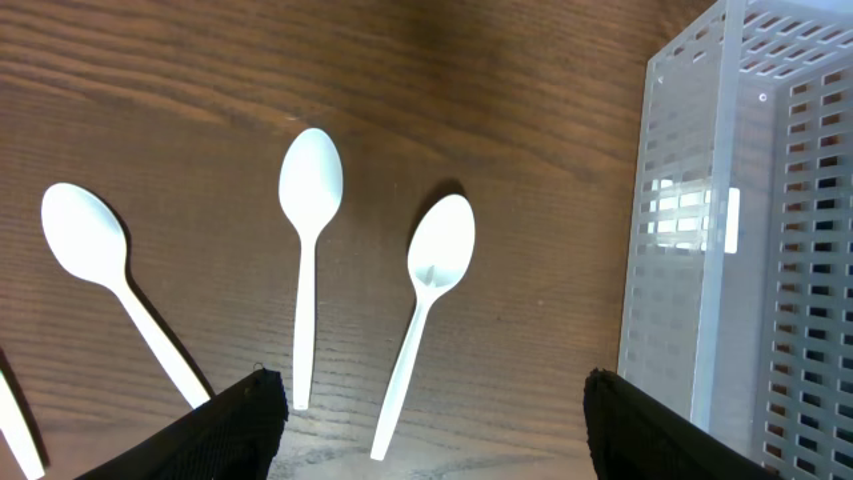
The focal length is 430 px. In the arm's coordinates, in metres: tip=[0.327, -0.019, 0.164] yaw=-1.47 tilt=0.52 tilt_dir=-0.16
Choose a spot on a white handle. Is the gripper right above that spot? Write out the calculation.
White handle: pixel (161, 346)
Where the gripper would land: (385, 308)
Gap right in the picture ≈ -0.130 m
Gap up in the picture ≈ -0.021 m
Picture right, in the arm's axes = (cos(yaw), sin(yaw)) = (cos(-1.47), sin(-1.47)) = (0.101, -0.995)
Picture up, in the arm's axes = (-sin(yaw), cos(yaw)) = (0.995, 0.101)
Move = gap right × picture right + gap up × picture up = -0.130 × (0.101, -0.995) + (-0.021) × (0.995, 0.101) = (-0.034, 0.127) m
Target = tip + move = (0.327, -0.019) + (-0.034, 0.127) = (0.293, 0.108) m
Length of the move = √((-0.034)² + 0.127²) = 0.131 m
Lined up (within 0.02 m)? 0.131 ≥ 0.02, so no
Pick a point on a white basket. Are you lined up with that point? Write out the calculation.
White basket: pixel (736, 348)
Where the gripper would land: (385, 308)
Gap right in the picture ≈ 0.244 m
Gap up in the picture ≈ -0.030 m
Picture right, in the arm's axes = (cos(yaw), sin(yaw)) = (cos(-1.47), sin(-1.47)) = (0.101, -0.995)
Picture up, in the arm's axes = (-sin(yaw), cos(yaw)) = (0.995, 0.101)
Move = gap right × picture right + gap up × picture up = 0.244 × (0.101, -0.995) + (-0.030) × (0.995, 0.101) = (-0.005, -0.246) m
Target = tip + move = (0.327, -0.019) + (-0.005, -0.246) = (0.322, -0.265) m
Length of the move = √((-0.005)² + (-0.246)²) = 0.246 m
Lined up (within 0.02 m)? 0.246 ≥ 0.02, so no
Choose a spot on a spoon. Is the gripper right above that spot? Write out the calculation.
Spoon: pixel (84, 234)
Where the gripper would land: (385, 308)
Gap right in the picture ≈ -0.172 m
Gap up in the picture ≈ 0.044 m
Picture right, in the arm's axes = (cos(yaw), sin(yaw)) = (cos(-1.47), sin(-1.47)) = (0.101, -0.995)
Picture up, in the arm's axes = (-sin(yaw), cos(yaw)) = (0.995, 0.101)
Move = gap right × picture right + gap up × picture up = -0.172 × (0.101, -0.995) + 0.044 × (0.995, 0.101) = (0.026, 0.176) m
Target = tip + move = (0.327, -0.019) + (0.026, 0.176) = (0.353, 0.157) m
Length of the move = √(0.026² + 0.176²) = 0.178 m
Lined up (within 0.02 m)? 0.178 ≥ 0.02, so no
